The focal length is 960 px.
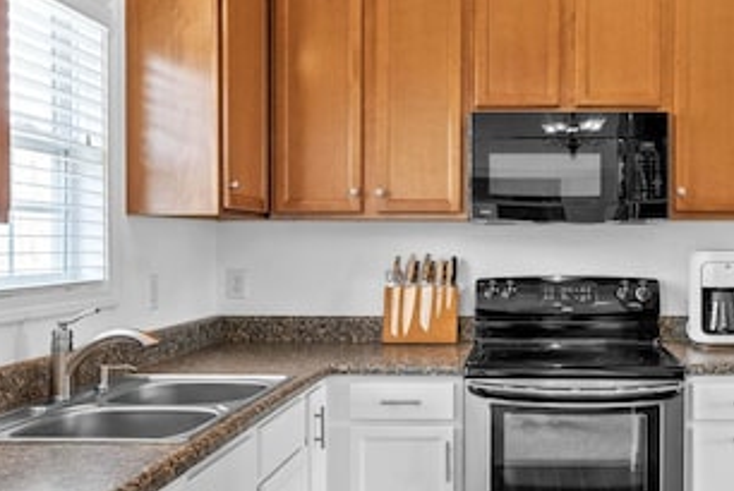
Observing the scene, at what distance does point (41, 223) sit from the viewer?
2.59 m

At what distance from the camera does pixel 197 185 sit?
2.96 m

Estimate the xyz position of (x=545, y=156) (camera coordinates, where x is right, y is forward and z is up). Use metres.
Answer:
(0.62, 3.29, 0.31)

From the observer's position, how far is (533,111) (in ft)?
10.9

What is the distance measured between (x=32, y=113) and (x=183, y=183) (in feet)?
1.75

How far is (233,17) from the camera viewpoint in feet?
10.1

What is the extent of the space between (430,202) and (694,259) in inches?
37.9

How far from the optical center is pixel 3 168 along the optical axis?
165 centimetres

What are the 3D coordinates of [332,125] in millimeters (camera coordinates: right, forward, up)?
(-115, 3448, 426)

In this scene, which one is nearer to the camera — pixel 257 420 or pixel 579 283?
pixel 257 420

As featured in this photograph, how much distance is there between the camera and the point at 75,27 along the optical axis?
8.99 ft

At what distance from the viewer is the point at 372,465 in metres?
3.08

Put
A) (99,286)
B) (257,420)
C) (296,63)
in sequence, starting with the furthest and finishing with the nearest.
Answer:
(296,63)
(99,286)
(257,420)

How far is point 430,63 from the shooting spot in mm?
3385

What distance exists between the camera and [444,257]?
3.72 metres

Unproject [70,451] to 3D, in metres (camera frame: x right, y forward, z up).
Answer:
(-0.53, 1.86, -0.38)

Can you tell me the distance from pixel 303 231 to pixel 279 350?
1.71ft

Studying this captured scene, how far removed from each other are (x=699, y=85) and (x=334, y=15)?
131 cm

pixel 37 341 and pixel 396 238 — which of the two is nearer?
pixel 37 341

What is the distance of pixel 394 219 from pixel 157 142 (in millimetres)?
892

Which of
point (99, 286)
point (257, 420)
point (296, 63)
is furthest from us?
point (296, 63)

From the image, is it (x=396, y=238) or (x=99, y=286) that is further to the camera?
(x=396, y=238)

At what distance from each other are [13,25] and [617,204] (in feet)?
6.31
